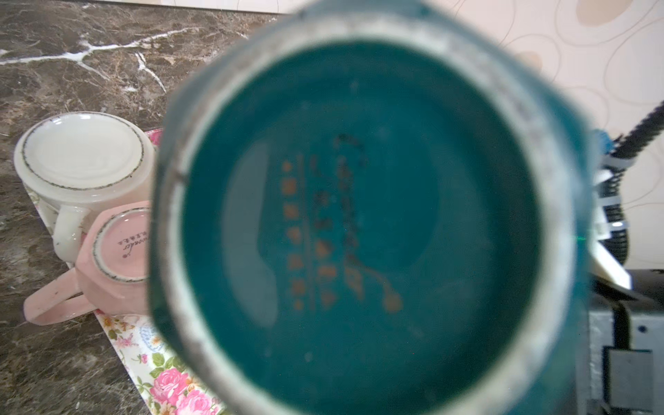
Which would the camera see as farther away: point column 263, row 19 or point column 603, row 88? Point column 263, row 19.
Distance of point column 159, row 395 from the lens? Roughly 20.2 centimetres.
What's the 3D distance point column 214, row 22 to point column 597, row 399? Roughly 60.7 centimetres.
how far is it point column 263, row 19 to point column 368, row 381 Roughly 60.8 centimetres.
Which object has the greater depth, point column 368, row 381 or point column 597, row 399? Point column 597, row 399.
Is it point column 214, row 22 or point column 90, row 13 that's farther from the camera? Point column 214, row 22.
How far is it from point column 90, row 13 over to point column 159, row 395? Roughly 46.4 centimetres.
